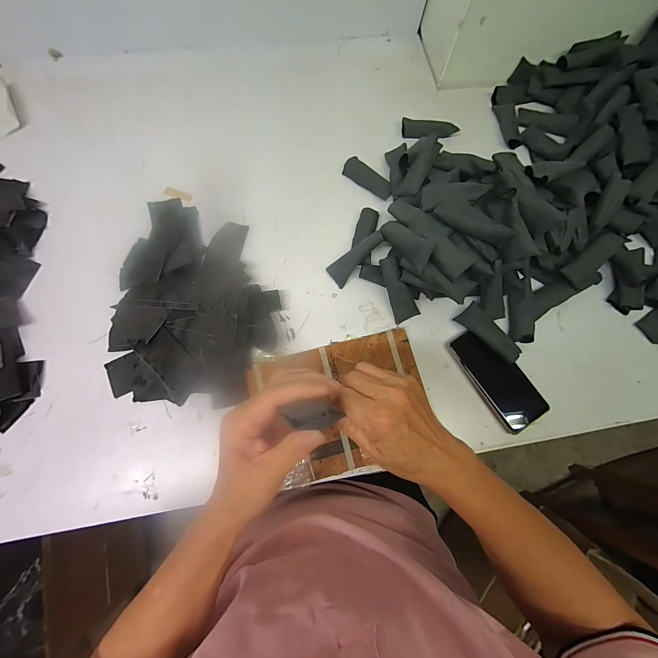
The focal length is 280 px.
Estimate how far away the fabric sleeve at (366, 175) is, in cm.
51.4
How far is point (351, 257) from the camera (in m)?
0.440
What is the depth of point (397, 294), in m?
0.429
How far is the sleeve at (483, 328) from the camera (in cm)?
43.9
